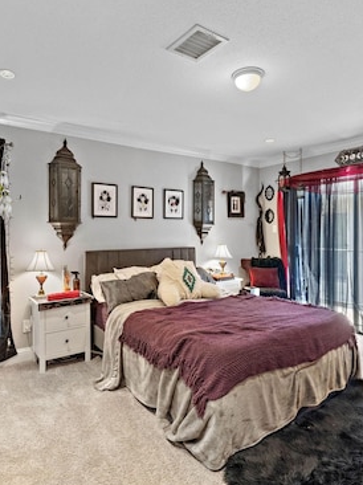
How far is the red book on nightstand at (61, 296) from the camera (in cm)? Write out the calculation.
Edge pixels: (46, 297), (80, 292)
Actual size ≈ 36.9 cm
Size in pixels = √((80 - 46)² + (297 - 292)²) = 34 px
Focal length ≈ 350 px
Depth = focal length × actual size / size in pixels = 350 × 36.9 / 34 = 379.9 cm
